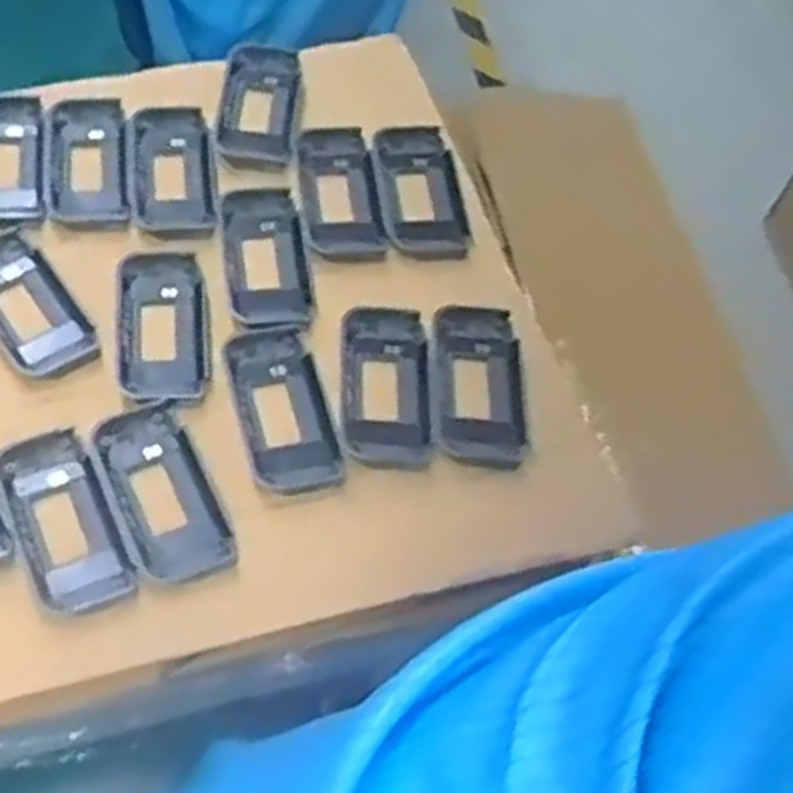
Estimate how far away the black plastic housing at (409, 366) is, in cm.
45.1
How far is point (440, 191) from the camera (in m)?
0.505
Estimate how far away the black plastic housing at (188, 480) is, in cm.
41.9
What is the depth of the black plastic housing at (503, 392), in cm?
45.5
